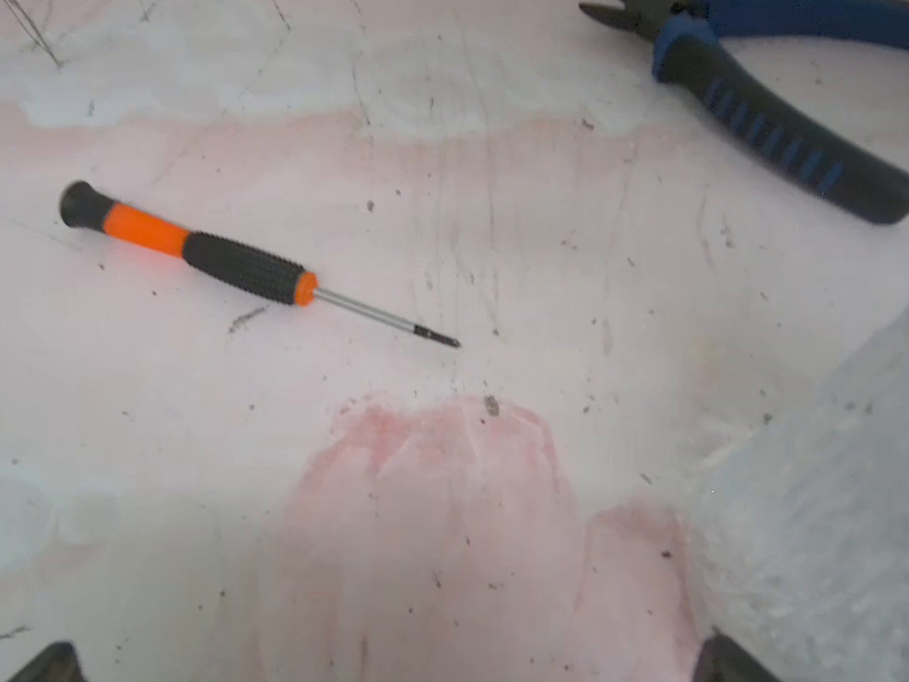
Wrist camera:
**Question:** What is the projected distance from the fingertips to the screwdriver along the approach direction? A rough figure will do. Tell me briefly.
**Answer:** 12 cm from the fingertips.

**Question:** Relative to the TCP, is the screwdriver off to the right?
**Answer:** no

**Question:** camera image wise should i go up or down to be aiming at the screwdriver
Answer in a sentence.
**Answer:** Go up.

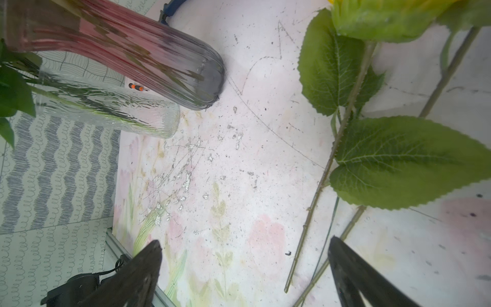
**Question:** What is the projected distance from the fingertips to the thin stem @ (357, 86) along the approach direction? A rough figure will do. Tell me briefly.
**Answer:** 9 cm from the fingertips.

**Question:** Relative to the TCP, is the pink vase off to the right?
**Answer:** no

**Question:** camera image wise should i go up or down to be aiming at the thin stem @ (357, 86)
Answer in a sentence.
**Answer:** Go up.

